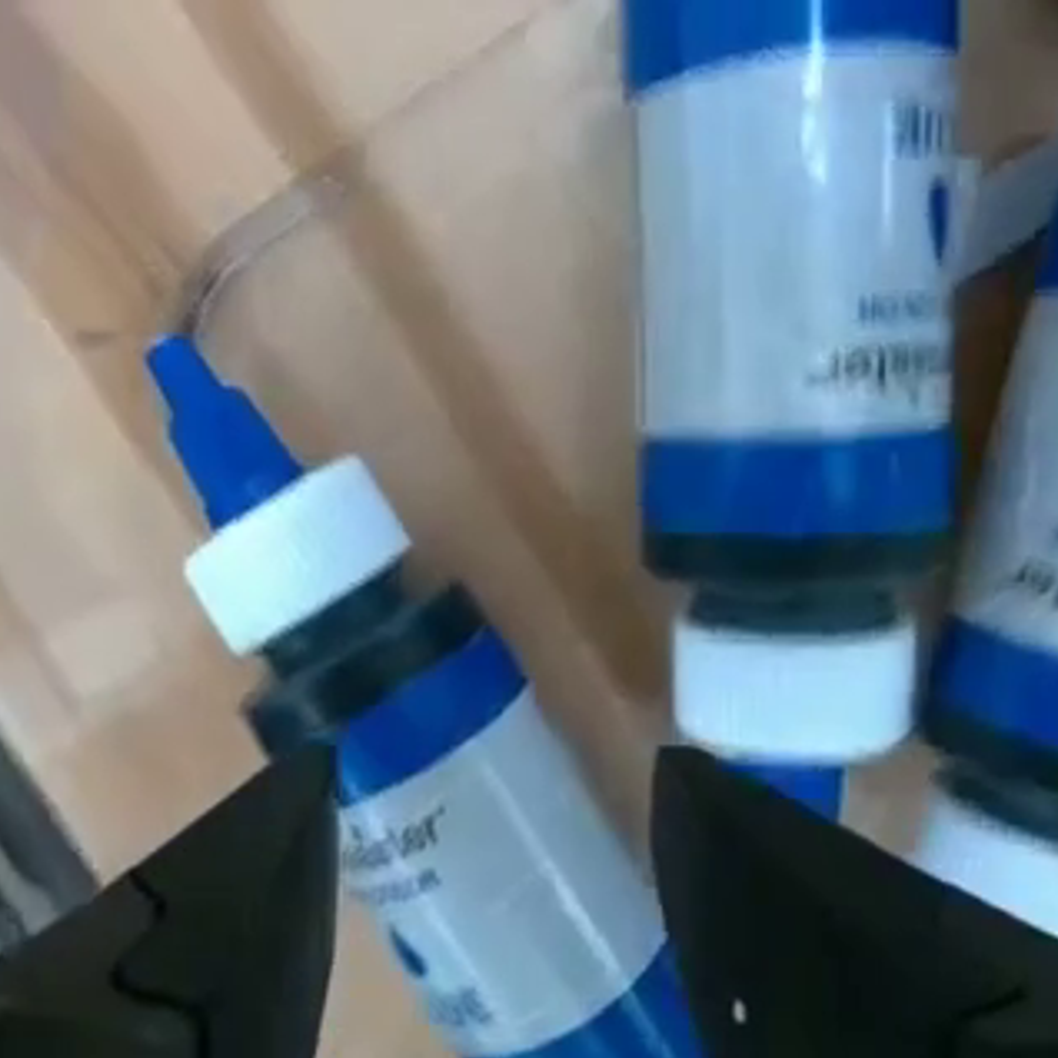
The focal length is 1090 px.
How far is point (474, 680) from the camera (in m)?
0.13
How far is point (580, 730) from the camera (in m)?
0.16
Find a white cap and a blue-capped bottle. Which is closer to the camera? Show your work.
White cap: at (297, 553), depth ≈ 12.8 cm
Blue-capped bottle: at (790, 88), depth ≈ 10.2 cm
Comparison: 10.2 < 12.8
Closer to the camera: blue-capped bottle
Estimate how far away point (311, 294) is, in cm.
15.4
